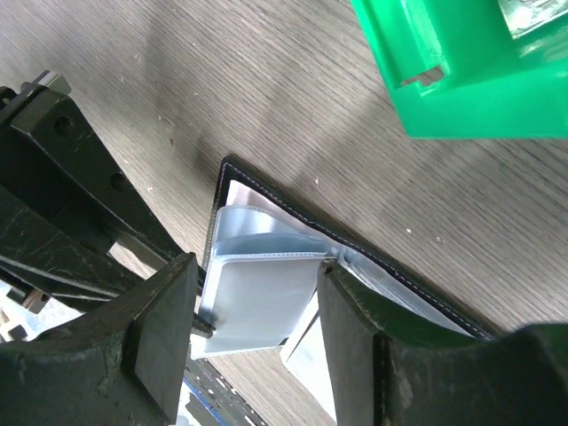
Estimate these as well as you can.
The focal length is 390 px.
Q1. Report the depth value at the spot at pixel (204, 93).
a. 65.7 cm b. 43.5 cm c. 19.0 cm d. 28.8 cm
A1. c

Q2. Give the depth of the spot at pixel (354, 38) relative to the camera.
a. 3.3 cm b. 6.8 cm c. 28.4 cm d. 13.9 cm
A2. d

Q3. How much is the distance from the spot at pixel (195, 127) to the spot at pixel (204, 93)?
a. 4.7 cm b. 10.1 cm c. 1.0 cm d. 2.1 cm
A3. d

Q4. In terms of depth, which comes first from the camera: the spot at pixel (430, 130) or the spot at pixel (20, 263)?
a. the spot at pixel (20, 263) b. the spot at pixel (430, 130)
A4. b

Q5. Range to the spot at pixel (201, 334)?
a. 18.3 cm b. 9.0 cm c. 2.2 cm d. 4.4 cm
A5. a

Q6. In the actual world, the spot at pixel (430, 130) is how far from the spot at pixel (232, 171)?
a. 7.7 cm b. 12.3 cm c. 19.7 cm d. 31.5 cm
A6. b

